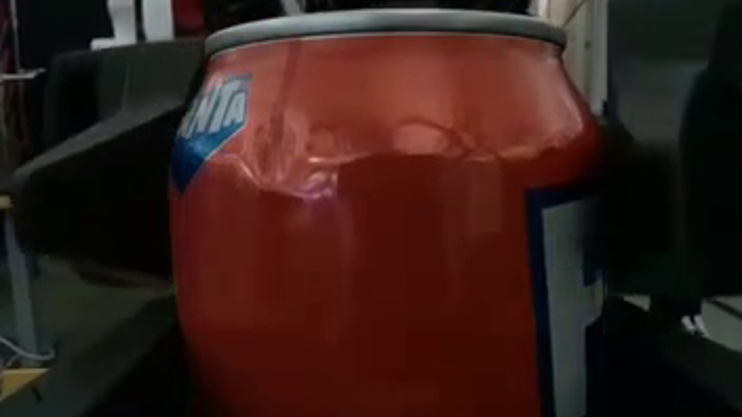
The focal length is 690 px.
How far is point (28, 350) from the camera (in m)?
2.581
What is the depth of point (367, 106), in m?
0.078
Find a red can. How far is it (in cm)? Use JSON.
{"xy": [384, 154], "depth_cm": 7.6}
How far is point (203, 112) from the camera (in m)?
0.089
